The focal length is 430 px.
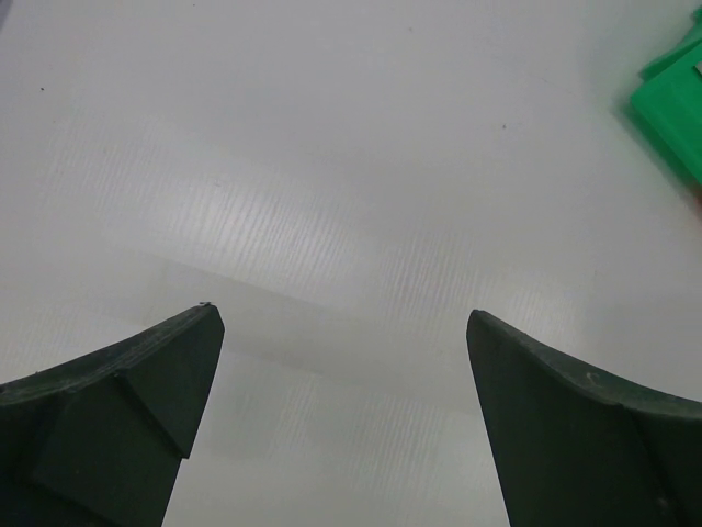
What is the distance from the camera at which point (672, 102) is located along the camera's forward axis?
0.35 metres

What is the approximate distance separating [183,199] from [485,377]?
24.6cm

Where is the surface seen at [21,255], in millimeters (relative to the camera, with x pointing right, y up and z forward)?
(-219, 5, 280)

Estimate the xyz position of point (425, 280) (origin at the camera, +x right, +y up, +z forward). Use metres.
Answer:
(0.054, -0.013, 0.333)

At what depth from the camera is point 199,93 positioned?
0.30 meters

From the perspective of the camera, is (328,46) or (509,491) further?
(328,46)

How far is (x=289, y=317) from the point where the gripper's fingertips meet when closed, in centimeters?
17.0

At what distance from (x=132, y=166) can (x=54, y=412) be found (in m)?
0.26

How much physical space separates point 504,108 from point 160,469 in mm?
348

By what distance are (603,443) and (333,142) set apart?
0.29 m

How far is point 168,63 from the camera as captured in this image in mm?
299

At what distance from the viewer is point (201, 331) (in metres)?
0.13

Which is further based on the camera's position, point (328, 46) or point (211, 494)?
point (328, 46)

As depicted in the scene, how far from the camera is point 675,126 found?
351mm

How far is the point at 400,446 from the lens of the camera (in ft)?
1.07

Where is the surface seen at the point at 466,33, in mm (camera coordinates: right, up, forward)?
(90, 186, 348)

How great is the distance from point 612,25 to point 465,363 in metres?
0.32

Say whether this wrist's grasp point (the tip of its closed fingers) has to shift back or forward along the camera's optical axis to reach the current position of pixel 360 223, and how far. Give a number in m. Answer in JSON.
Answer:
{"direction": "forward", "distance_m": 0.174}

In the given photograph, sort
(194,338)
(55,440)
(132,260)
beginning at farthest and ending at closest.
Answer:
(132,260), (194,338), (55,440)

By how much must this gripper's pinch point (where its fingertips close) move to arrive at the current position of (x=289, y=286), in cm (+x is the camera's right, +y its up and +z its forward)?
(-4.3, 0.0, 16.3)

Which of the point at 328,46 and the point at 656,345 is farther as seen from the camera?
the point at 656,345

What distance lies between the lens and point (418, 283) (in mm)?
332

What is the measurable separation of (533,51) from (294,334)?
0.997 ft

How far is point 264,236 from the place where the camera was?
0.31 meters

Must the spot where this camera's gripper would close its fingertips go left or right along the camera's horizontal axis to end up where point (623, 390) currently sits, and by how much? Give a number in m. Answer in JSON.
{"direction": "right", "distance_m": 0.054}

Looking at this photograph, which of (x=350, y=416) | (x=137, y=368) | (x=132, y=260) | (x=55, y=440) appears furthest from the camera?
(x=350, y=416)

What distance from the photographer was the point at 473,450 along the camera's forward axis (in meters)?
0.34
